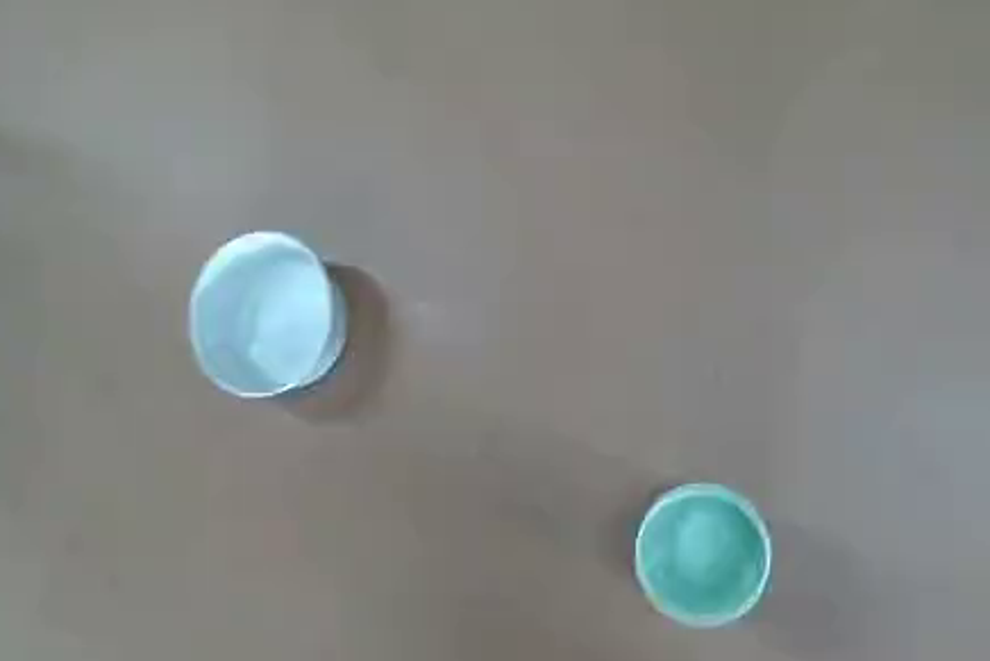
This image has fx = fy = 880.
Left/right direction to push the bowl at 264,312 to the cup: right.
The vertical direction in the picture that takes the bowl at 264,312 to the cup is down.
